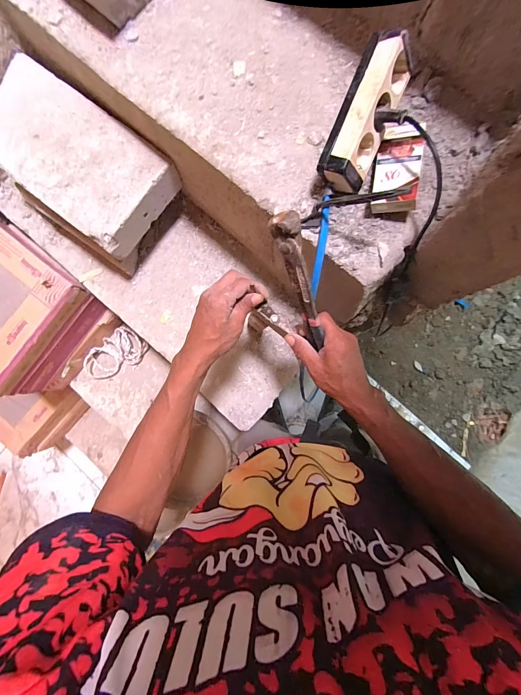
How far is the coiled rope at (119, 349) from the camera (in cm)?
89.2
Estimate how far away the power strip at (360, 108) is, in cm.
36.7
